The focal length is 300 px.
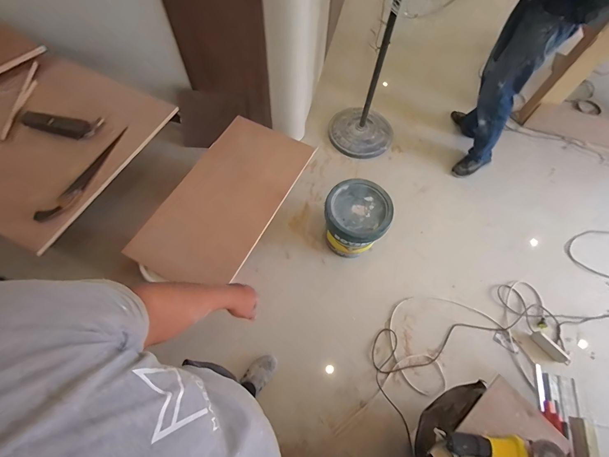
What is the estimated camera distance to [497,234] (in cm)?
162.7

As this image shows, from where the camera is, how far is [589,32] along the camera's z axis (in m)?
1.486

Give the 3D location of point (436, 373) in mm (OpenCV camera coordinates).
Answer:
(581, 636, 1328)

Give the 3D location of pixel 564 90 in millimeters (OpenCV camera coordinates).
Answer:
(1501, -794, 1742)

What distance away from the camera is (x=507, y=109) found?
149.6 cm

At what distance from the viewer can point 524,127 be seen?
1.942 m

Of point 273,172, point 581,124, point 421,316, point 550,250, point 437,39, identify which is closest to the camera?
point 273,172

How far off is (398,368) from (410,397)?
115mm

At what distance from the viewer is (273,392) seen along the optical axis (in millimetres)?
1311

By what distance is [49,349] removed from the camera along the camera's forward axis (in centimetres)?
19.9

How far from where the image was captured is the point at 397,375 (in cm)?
131.6

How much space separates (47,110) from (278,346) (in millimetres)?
1521

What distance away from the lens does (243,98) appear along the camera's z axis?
1.792 metres

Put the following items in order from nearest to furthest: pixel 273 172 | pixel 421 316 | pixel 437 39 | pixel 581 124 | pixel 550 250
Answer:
1. pixel 273 172
2. pixel 421 316
3. pixel 550 250
4. pixel 437 39
5. pixel 581 124

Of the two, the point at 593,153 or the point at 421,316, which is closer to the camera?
the point at 421,316

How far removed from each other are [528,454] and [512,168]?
1562mm

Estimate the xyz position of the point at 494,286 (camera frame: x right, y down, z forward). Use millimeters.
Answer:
(954, 292, 1517)

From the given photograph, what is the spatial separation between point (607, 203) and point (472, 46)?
120.3 cm

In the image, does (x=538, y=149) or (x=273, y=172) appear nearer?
(x=273, y=172)

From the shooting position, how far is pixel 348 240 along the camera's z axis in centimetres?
131.1

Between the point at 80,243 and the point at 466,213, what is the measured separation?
2137 millimetres

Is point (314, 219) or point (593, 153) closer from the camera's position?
point (314, 219)

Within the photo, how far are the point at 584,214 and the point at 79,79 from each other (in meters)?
2.731
